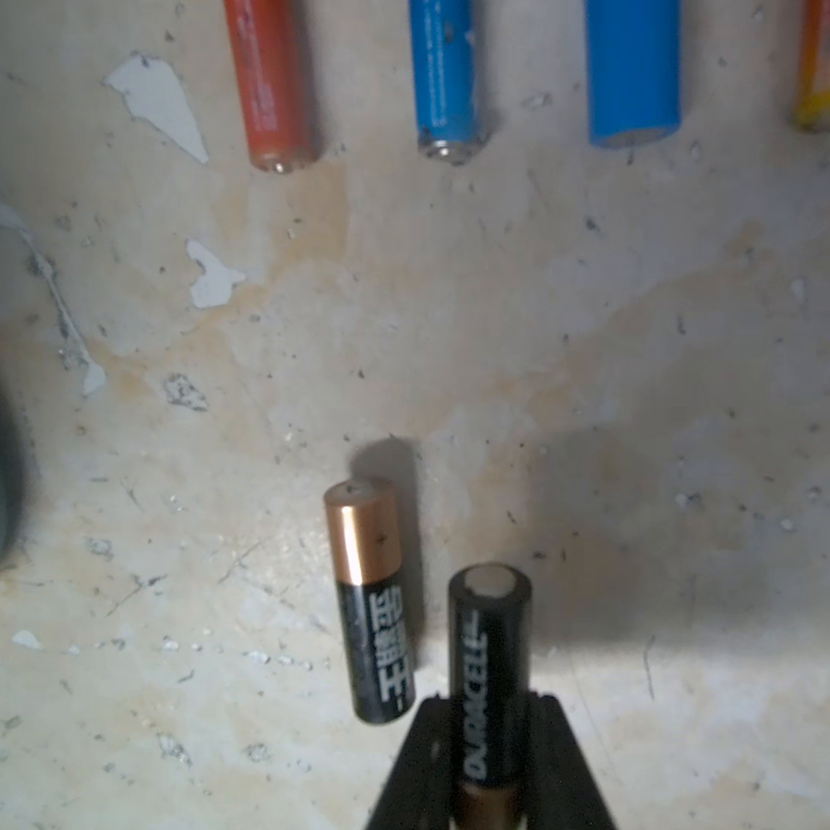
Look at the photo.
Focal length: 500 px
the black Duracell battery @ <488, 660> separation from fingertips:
2.7 cm
